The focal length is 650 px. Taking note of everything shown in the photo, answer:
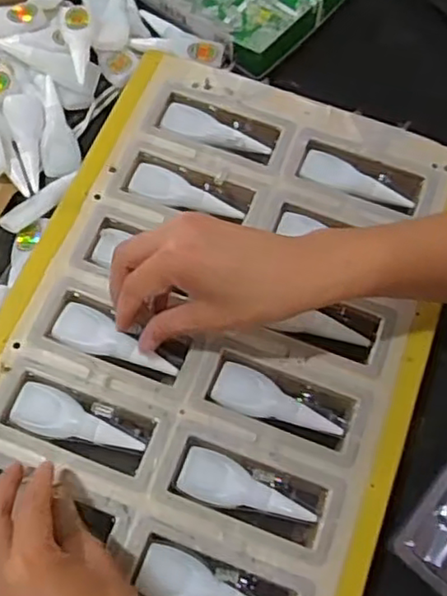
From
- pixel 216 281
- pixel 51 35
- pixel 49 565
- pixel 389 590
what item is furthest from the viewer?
pixel 51 35

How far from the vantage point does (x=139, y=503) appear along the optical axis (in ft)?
1.258

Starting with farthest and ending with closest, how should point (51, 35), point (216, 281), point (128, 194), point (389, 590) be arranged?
1. point (51, 35)
2. point (128, 194)
3. point (389, 590)
4. point (216, 281)

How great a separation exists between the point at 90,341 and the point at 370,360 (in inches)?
7.31

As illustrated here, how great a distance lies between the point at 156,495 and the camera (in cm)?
38.6

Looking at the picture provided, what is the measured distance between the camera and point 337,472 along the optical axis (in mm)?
399

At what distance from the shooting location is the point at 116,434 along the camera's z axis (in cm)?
40.8

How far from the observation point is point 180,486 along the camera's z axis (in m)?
0.397

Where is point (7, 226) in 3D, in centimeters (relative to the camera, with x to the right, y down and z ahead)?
(-16.2, -5.3, 48.7)

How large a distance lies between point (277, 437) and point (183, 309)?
101 mm

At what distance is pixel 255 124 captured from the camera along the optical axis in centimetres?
51.3

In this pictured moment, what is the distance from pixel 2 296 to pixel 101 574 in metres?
0.215

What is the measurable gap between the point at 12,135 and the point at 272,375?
27.9 cm

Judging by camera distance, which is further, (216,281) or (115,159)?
(115,159)

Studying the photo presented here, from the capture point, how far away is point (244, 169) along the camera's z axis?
49.2cm

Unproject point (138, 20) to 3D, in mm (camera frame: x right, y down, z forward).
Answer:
(-74, -242, 579)

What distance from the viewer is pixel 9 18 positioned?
1.794ft

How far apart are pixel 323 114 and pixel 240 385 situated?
0.751 feet

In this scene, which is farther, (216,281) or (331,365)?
(331,365)

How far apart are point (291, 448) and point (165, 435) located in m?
0.079

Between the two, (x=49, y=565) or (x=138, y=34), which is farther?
(x=138, y=34)

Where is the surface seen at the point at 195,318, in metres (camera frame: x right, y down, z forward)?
(-0.017, 0.013, 0.391)

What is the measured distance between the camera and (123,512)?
38.0cm
